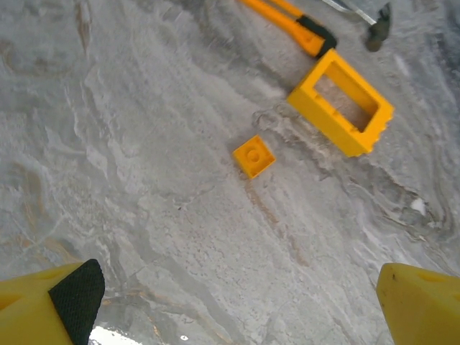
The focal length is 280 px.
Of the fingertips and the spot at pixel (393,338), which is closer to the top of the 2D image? the fingertips
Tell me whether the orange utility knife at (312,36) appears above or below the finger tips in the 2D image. above
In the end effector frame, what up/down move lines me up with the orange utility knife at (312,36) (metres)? 0.075 metres up
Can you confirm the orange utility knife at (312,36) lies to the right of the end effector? yes
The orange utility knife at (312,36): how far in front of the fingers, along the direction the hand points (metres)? 0.278 metres
